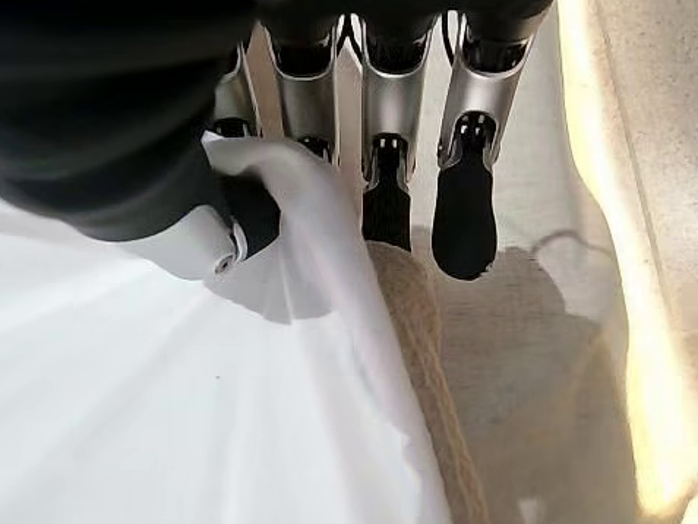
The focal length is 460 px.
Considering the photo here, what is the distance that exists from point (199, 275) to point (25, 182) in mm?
45

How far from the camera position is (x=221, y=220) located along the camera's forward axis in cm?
9.2

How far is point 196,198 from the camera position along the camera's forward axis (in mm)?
78

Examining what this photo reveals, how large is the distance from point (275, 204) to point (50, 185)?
0.06 metres

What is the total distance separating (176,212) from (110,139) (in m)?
0.02

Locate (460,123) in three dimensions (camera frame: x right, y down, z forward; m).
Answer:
(0.030, -0.037, 0.128)

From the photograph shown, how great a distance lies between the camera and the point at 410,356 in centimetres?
12.2

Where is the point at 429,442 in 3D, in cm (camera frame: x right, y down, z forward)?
(2.0, 4.6, 11.6)

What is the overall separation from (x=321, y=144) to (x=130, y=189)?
79 millimetres

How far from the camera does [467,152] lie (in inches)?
5.04

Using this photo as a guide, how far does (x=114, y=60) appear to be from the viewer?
0.05 metres

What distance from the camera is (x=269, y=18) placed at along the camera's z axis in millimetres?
102

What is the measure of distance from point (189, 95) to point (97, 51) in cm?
1.4

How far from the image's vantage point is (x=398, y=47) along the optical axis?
118mm

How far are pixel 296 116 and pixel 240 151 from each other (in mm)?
22

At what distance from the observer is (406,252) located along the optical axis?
0.434 feet

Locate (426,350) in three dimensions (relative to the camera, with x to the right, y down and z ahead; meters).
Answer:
(0.021, 0.024, 0.123)

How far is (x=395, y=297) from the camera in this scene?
0.13m
